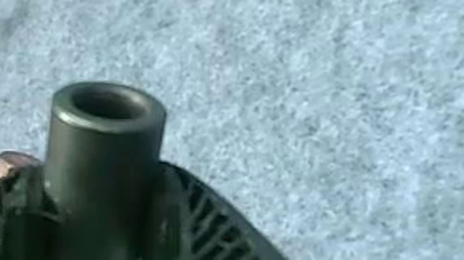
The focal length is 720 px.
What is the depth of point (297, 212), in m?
0.188
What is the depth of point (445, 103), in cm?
17.5
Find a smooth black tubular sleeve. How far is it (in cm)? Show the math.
Position in the image: (101, 172)
Opposite edges: (49, 196), (146, 205)
Size in pixels = sqrt((146 - 49)**2 + (205 - 196)**2) = 97 px
Physical size ~ 1.6 cm
Depth = focal length * physical size / size in pixels = 720 * 1.6 / 97 = 11.9 cm
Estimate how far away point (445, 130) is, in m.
0.174
